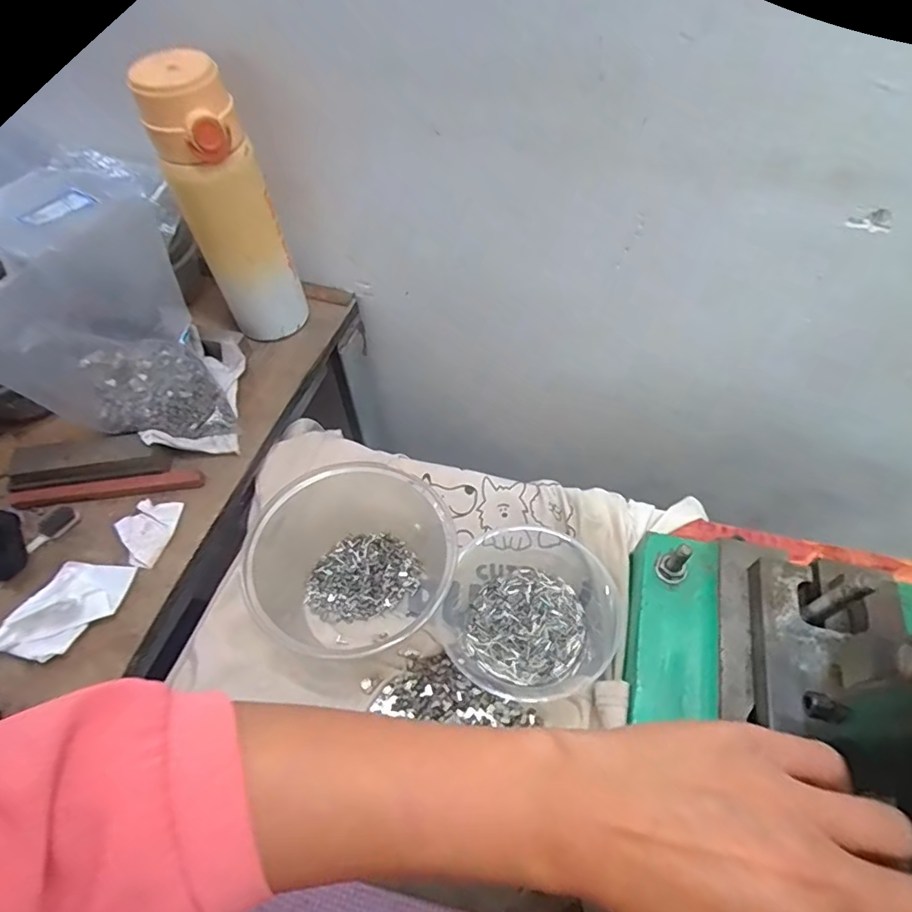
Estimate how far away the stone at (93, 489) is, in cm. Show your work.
Edges: (7, 499), (203, 476)
Actual size: about 15.6 cm
Apparent size = sqrt((203 - 7)^2 + (499 - 476)^2) = 197 px
Focal length: about 550 px
Depth = focal length * actual size / apparent size = 550 * 15.6 / 197 = 43.6 cm
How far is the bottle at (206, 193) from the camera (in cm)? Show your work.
Edges: (162, 49), (284, 338)
Actual size: about 25.0 cm
Apparent size = sqrt((284 - 162)^2 + (338 - 49)^2) = 314 px
Depth = focal length * actual size / apparent size = 550 * 25.0 / 314 = 43.8 cm
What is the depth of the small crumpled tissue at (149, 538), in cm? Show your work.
Edges: (113, 525), (177, 525)
Actual size: about 4.9 cm
Apparent size = 177 - 113 = 64 px
Depth = focal length * actual size / apparent size = 550 * 4.9 / 64 = 42.1 cm
